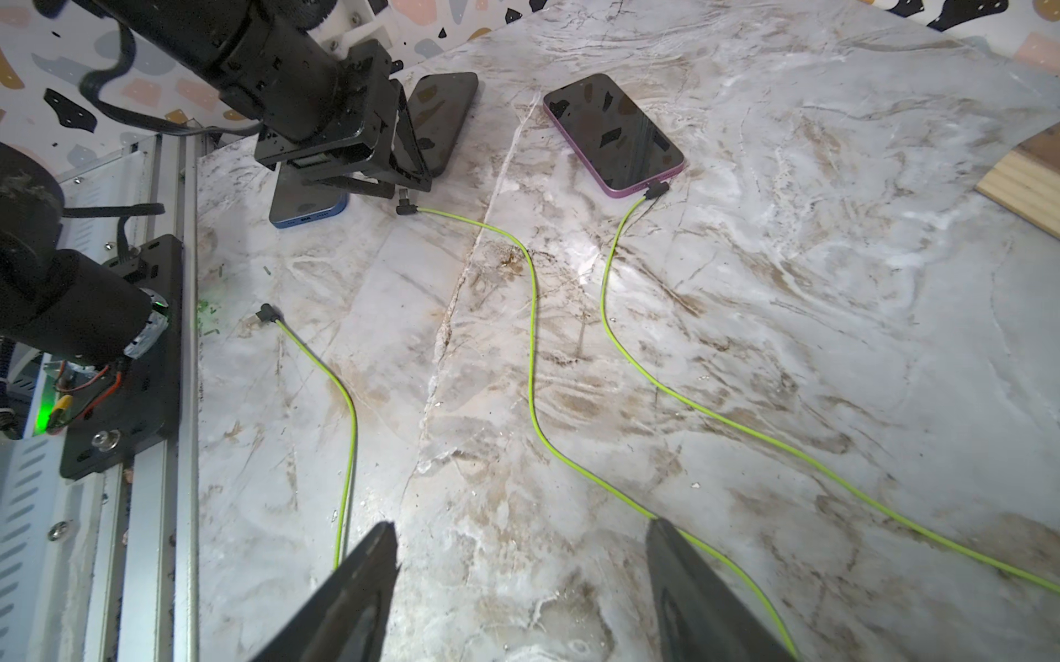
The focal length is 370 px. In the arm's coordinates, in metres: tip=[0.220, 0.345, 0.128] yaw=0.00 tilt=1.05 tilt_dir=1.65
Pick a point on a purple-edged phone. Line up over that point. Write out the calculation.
Purple-edged phone: pixel (631, 157)
Going straight down, the gripper lands at: (552, 565)
Error right in the picture ≈ 0.077 m
Error up in the picture ≈ 0.274 m
Picture right, in the arm's axes = (cos(yaw), sin(yaw)) = (cos(0.00), sin(0.00)) = (1.000, 0.000)
Picture up, in the arm's axes = (-sin(yaw), cos(yaw)) = (0.000, 1.000)
Move = error right × picture right + error up × picture up = 0.077 × (1.000, 0.000) + 0.274 × (0.000, 1.000) = (0.077, 0.274) m
Goal = tip + move = (0.220, 0.345) + (0.077, 0.274) = (0.297, 0.619) m
Distance to move = √(0.077² + 0.274²) = 0.285 m
Already lined up (within 0.02 m)? 0.285 ≥ 0.02, so no
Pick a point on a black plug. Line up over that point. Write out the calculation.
Black plug: pixel (266, 313)
Going straight down, the gripper lands at: (552, 565)
Error right in the picture ≈ -0.213 m
Error up in the picture ≈ 0.154 m
Picture right, in the arm's axes = (cos(yaw), sin(yaw)) = (cos(0.00), sin(0.00)) = (1.000, 0.000)
Picture up, in the arm's axes = (-sin(yaw), cos(yaw)) = (0.000, 1.000)
Move = error right × picture right + error up × picture up = -0.213 × (1.000, 0.000) + 0.154 × (0.000, 1.000) = (-0.213, 0.154) m
Goal = tip + move = (0.220, 0.345) + (-0.213, 0.154) = (0.007, 0.499) m
Distance to move = √((-0.213)² + 0.154²) = 0.263 m
Already lined up (within 0.02 m)? 0.263 ≥ 0.02, so no
